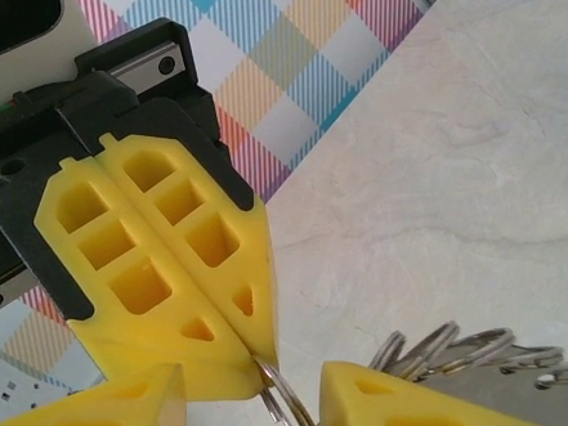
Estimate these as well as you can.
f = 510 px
### Guess how far the spot at pixel column 505, row 222 is from the lens.
440 millimetres

### Guess how far the spot at pixel column 444, row 138 is from the lens.
571 millimetres

### Guess how far the spot at pixel column 117, row 45 is from the lens.
144 millimetres

### Guess how far the spot at pixel column 98, row 192 is from the lens.
111 millimetres

